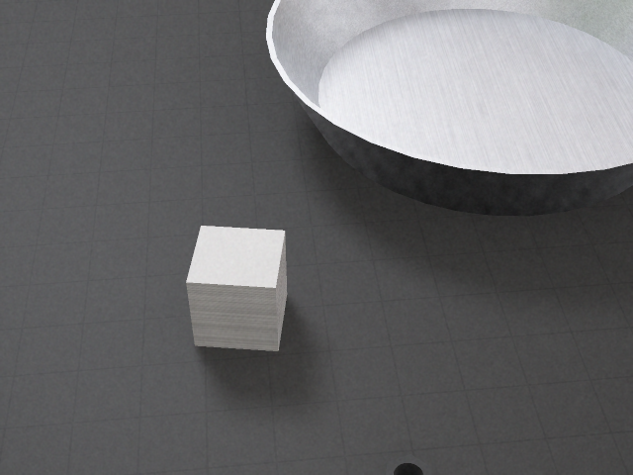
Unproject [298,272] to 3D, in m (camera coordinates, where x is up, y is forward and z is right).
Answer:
(-0.016, 0.416, -0.008)

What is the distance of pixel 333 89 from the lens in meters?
0.514

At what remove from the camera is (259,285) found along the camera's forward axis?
0.358 meters

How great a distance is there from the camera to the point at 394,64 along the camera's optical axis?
53.3 centimetres

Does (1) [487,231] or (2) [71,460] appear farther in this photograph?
(1) [487,231]

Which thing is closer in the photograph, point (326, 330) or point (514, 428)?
point (514, 428)

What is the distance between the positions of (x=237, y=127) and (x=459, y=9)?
0.574 ft

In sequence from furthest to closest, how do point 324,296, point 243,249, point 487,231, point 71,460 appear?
1. point 487,231
2. point 324,296
3. point 243,249
4. point 71,460

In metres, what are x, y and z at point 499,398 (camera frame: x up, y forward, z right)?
(-0.063, 0.366, 0.072)

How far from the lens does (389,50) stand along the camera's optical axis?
0.543 metres

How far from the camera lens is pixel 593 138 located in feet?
1.582

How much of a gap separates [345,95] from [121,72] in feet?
0.429

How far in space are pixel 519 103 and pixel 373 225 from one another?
0.410ft

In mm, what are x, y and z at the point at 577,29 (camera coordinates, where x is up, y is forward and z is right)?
(125, 561, 156)

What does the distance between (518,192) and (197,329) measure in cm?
15.4

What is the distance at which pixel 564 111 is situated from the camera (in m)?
0.499

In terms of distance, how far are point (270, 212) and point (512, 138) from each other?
13.4 cm

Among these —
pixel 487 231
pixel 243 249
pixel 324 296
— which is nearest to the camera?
pixel 243 249

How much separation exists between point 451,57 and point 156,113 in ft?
0.562

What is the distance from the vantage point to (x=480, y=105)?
503mm

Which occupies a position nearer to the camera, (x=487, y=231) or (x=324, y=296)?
(x=324, y=296)

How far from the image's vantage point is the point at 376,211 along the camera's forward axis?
44.7cm

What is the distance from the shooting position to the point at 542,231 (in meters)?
0.436
